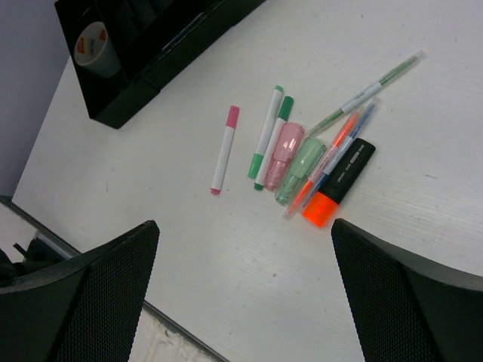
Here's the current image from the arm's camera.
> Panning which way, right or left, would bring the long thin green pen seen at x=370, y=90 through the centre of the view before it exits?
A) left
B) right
B
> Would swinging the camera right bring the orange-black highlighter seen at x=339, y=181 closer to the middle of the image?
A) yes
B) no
A
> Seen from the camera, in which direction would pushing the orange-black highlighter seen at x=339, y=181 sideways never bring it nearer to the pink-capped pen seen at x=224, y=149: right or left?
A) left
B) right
B
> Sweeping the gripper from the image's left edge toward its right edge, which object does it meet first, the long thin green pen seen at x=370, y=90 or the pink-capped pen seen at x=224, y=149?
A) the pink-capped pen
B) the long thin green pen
A
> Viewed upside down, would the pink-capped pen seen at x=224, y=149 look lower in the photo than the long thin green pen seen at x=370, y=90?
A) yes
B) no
B
